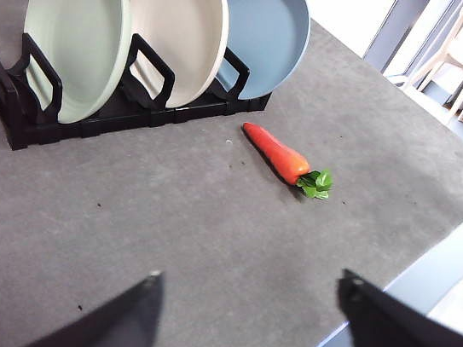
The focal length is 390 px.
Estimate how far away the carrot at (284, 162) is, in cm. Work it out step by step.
Physical span: about 4.1 cm
Opposite edges: (278, 172), (293, 149)
Apparent span = sqrt((293 - 278)^2 + (172 - 149)^2) = 27 px
Distance from the camera = focal length * physical span / apparent span = 390 * 4.1 / 27 = 59.2 cm
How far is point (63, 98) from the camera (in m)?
0.47
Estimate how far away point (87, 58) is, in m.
0.46
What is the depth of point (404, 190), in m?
0.68
